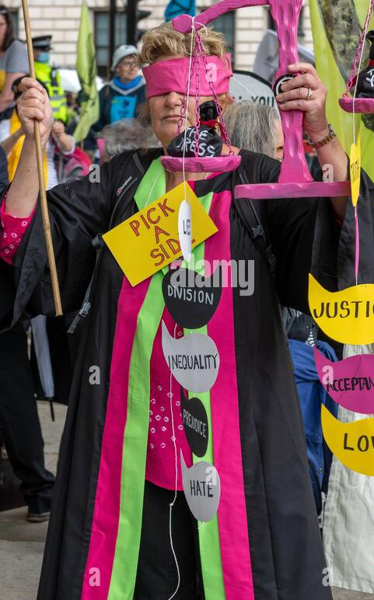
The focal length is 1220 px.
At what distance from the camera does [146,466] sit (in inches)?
119

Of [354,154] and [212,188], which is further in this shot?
[212,188]

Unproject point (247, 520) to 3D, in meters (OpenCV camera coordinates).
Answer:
(0.15, 0.53, 2.93)

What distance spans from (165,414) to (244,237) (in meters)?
0.48

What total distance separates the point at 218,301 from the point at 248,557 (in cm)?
62

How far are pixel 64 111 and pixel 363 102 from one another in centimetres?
973

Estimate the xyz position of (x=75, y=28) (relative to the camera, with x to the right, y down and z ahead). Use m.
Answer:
(-3.56, -8.71, 39.16)

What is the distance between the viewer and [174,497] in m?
3.02

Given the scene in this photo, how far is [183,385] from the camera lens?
9.45 ft

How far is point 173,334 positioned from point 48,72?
7.73 m

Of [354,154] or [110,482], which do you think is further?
[110,482]

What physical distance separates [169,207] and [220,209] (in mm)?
126

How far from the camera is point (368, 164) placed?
3880mm

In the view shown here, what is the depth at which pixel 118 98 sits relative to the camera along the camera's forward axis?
10312 millimetres

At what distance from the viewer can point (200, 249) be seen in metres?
2.98

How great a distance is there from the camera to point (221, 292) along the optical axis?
2.96 meters

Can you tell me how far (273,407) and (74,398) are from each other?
0.52 meters

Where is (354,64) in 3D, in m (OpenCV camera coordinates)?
(0.40, -0.56, 2.90)

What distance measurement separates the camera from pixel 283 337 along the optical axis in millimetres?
3030

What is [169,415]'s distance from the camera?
3.01 m
